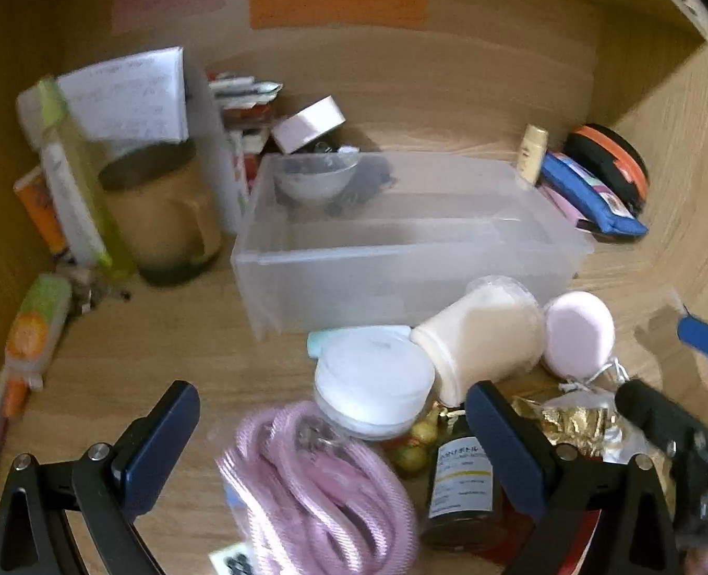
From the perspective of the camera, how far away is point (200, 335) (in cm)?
22.3

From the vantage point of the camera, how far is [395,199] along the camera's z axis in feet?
1.098

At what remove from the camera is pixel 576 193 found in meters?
0.337

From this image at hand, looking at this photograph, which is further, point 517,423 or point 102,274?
point 102,274

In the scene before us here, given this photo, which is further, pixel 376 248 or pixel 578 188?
pixel 578 188

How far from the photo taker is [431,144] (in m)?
0.407

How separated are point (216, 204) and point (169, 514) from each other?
0.277 m

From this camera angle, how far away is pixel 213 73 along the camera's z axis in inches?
11.42

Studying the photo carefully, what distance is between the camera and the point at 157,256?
23.0 cm

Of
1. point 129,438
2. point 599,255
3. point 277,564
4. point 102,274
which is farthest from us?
point 599,255

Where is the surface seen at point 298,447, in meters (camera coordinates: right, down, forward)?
(-0.027, 0.079, 0.143)

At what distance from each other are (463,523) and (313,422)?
0.304 feet

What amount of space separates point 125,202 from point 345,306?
18.3 cm

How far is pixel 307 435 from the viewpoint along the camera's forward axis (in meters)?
0.151

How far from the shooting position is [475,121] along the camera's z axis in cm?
38.9

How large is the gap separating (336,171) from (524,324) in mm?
228

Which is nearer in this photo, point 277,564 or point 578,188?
point 277,564

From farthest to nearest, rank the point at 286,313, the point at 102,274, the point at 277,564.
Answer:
1. the point at 102,274
2. the point at 286,313
3. the point at 277,564

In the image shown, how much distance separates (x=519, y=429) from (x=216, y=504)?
0.517 feet

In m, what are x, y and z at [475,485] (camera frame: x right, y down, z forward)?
(0.053, 0.082, 0.109)

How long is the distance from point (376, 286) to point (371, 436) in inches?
3.66

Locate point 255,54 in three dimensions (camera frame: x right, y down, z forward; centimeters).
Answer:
(-10.8, -27.2, 28.8)

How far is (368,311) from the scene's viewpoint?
0.222 meters
